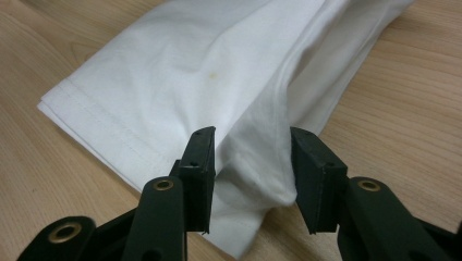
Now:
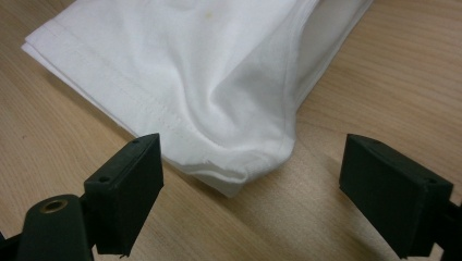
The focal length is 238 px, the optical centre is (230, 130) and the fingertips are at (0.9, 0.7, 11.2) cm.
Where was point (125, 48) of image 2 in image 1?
[135, 105]
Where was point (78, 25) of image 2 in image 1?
[91, 85]
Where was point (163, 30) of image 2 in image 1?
[170, 89]
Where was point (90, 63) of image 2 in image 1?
[101, 122]
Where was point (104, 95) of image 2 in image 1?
[114, 154]
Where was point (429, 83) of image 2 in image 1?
[428, 136]
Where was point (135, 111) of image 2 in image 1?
[144, 171]
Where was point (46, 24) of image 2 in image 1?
[60, 84]
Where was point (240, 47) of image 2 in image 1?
[243, 103]
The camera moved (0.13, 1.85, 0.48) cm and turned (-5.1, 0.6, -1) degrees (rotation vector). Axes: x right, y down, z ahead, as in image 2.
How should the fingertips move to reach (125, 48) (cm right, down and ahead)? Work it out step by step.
Match in image 1: (135, 105)
Lens distortion: small
With the camera's turn undone = (135, 105) rotated by (5.1, -0.6, 1) degrees = (131, 81)
Shift in y = 81 − 48 = 33 px
Pixels from centre = 81 − 130 = -49 px
Depth = (focal length × move down − pixels from centre × move ahead) / shift = (238 × 1.85 − (-49) × 0.48) / 33 = (440.3 − (-23.52)) / 33 = 463.82 / 33 = 14.1 cm
Right of the camera = (x − centre x) × depth / focal length = (125 − 230) × 14.1 / 238 = -6.2 cm
Down from the camera = (y − centre y) × depth / focal length = (48 − 130) × 14.1 / 238 = -4.9 cm
From the fingertips = (right, down, depth) − fingertips = (-6.2, -4.9, 14.1) − (0.9, 0.7, 11.2) = (-7.1, -5.6, 2.9) cm
Is that point where the fingertips would close? no
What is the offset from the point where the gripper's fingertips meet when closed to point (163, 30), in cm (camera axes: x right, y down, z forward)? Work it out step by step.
Match in image 1: (170, 89)
Lens distortion: small
With the camera's turn undone = (170, 89) rotated by (5.1, -0.6, 1) degrees = (167, 66)
Shift in y = 66 − 30 = 36 px
Pixels from centre = 66 − 130 = -64 px
Depth = (focal length × move down − pixels from centre × move ahead) / shift = (238 × 1.85 − (-64) × 0.48) / 36 = (440.3 − (-30.72)) / 36 = 471.02 / 36 = 13.1 cm
Right of the camera = (x − centre x) × depth / focal length = (163 − 230) × 13.1 / 238 = -3.7 cm
Down from the camera = (y − centre y) × depth / focal length = (30 − 130) × 13.1 / 238 = -5.5 cm
From the fingertips = (right, down, depth) − fingertips = (-3.7, -5.5, 13.1) − (0.9, 0.7, 11.2) = (-4.6, -6.2, 1.9) cm
Is that point where the fingertips would close? no
